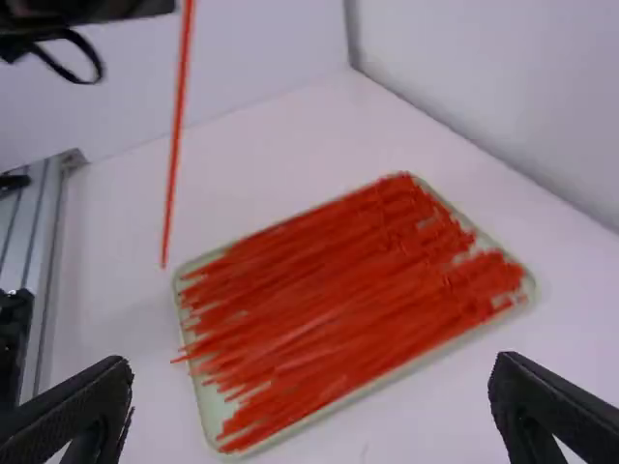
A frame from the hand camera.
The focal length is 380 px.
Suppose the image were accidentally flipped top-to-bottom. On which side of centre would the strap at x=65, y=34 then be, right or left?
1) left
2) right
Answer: 1)
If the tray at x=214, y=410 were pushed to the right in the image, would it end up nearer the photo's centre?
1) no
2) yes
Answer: 2)
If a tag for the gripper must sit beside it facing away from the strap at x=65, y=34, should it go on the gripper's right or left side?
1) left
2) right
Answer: 2)
